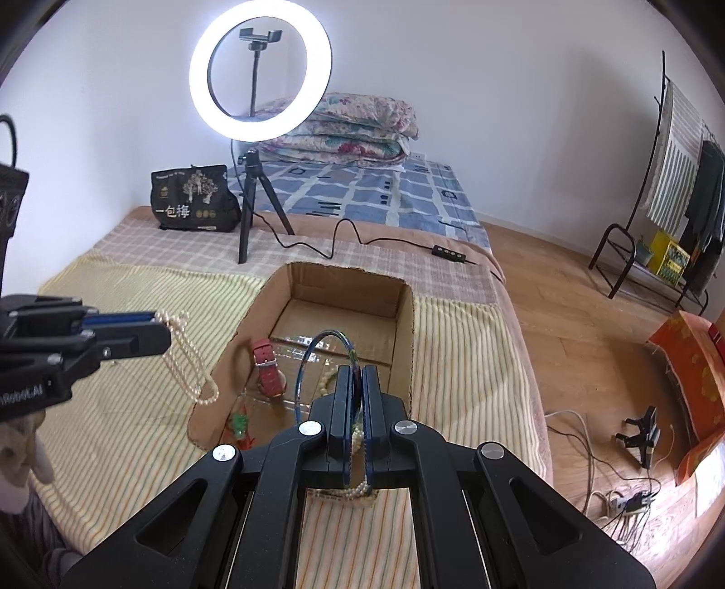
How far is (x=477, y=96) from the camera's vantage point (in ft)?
3.698

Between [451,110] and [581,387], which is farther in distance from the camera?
[451,110]

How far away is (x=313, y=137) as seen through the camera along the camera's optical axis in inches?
40.63

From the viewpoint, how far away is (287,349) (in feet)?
1.066

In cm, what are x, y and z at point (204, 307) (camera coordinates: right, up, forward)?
(-22.4, -1.0, 37.0)

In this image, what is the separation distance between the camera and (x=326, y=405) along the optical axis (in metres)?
0.093

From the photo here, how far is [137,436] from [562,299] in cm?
148.2

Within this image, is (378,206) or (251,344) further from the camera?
(378,206)

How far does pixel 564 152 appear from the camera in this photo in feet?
3.790

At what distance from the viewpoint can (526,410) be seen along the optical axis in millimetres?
280

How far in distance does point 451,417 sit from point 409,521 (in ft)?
0.407

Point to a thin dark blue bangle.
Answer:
(302,363)

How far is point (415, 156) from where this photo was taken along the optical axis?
1.440 m

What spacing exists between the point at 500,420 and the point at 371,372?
0.250m

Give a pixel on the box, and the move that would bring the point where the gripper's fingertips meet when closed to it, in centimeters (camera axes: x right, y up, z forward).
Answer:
(345,290), offset (-1.6, 5.1, 24.2)

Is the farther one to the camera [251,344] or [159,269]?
[159,269]

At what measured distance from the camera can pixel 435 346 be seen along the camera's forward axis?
35.1cm

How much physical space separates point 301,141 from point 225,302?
3.125 ft

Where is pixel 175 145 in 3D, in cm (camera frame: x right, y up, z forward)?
(-61.4, 53.0, 69.1)
